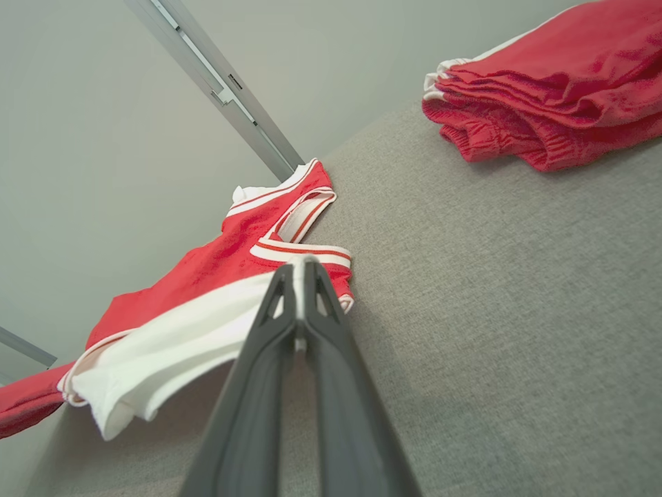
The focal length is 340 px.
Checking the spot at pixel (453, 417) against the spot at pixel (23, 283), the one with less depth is the spot at pixel (453, 417).
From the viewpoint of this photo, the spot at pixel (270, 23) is 0.624 metres away.
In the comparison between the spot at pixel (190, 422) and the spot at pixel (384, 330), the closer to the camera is the spot at pixel (384, 330).
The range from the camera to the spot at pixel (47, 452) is 0.337 metres.
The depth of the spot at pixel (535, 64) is 0.218 metres.
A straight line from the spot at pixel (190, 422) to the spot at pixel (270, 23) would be 0.676 metres long.
